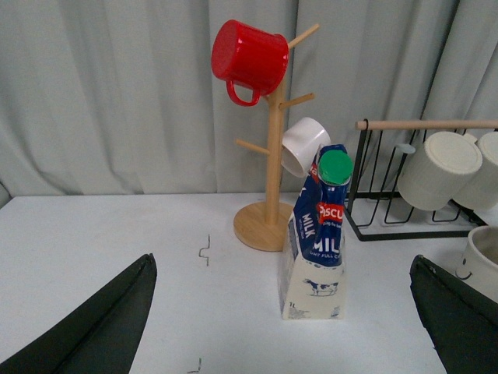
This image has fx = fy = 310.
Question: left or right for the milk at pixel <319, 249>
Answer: Right.

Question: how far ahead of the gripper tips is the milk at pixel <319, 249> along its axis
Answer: 149 mm.

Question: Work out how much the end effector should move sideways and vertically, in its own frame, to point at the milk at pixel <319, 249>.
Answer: 57 mm right and 124 mm down.

